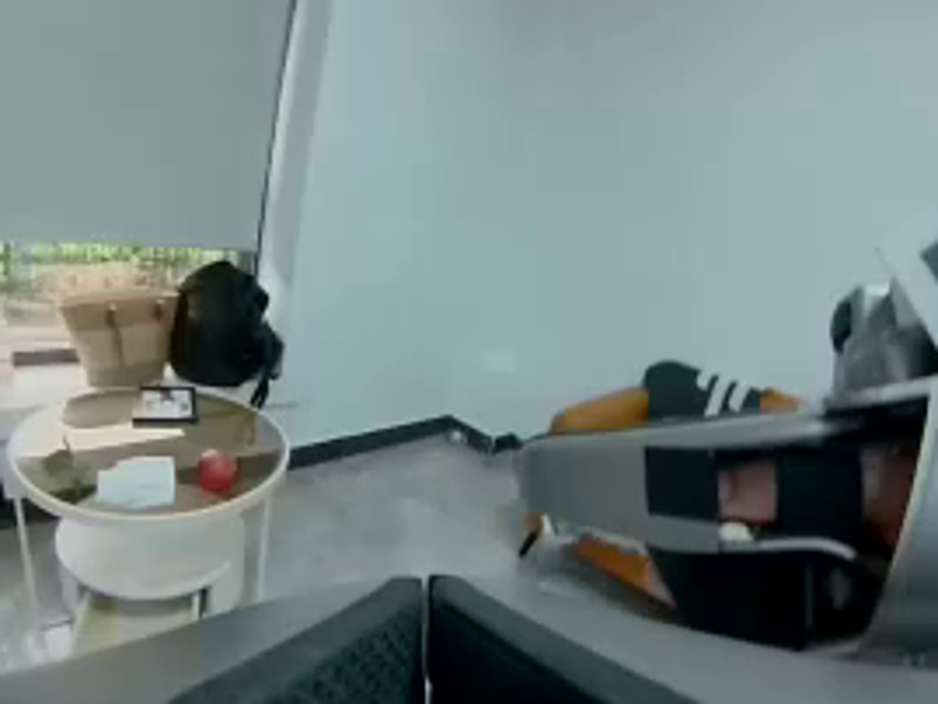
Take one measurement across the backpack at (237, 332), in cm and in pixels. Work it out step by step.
Real size ≈ 35.4 cm
Endpoints: (179, 310), (280, 349)
Apparent size = √((280 − 179)² + (349 − 310)²) = 108 px
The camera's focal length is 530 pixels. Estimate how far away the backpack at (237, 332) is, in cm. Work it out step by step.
Depth = focal length × real size ÷ apparent size = 530 × 35.4 ÷ 108 = 173.7 cm
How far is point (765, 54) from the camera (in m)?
1.731
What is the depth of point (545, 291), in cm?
243.9
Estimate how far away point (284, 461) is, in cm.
119.2
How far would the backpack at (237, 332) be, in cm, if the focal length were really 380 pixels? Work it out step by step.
Depth = focal length × real size ÷ apparent size = 380 × 35.4 ÷ 108 = 124.6 cm
